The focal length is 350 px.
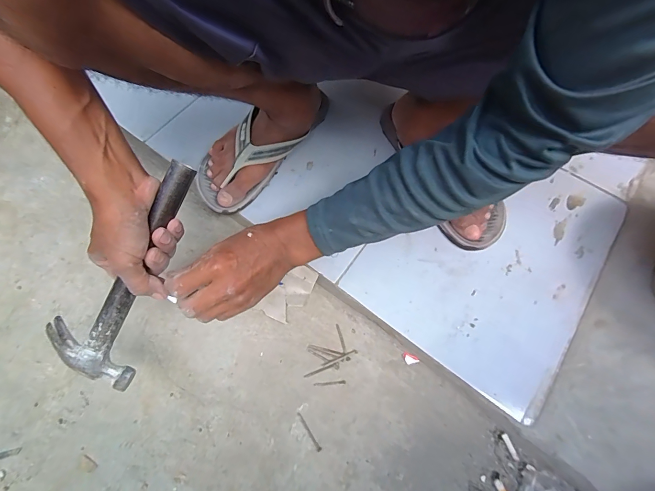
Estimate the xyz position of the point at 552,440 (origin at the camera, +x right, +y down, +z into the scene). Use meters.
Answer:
(0.259, 0.225, 0.454)

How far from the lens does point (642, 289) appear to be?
0.543 metres

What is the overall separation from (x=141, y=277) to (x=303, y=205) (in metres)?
0.286

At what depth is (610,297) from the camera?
1.753 ft

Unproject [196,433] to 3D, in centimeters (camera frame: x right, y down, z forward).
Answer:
(-16.9, 23.7, 45.1)

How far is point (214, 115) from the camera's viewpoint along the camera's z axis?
619mm

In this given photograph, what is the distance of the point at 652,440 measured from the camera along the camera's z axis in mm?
459

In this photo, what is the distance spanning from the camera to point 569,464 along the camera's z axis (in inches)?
17.71

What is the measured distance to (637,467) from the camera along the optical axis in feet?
1.473

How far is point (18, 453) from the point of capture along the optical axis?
419 millimetres

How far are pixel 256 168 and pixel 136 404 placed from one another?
0.359m

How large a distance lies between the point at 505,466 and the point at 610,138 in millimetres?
410

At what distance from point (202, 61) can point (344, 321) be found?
0.382 m

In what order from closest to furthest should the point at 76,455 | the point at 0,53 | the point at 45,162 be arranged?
the point at 0,53
the point at 76,455
the point at 45,162

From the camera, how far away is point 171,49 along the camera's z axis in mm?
241

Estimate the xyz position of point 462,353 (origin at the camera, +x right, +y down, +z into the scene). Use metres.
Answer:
(0.172, 0.137, 0.486)

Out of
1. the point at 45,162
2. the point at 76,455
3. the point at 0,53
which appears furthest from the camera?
the point at 45,162

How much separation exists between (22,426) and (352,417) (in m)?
0.420

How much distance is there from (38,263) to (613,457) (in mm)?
797

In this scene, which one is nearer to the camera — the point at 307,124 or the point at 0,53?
the point at 0,53

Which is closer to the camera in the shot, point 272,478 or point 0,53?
point 0,53

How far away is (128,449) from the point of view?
0.435 metres
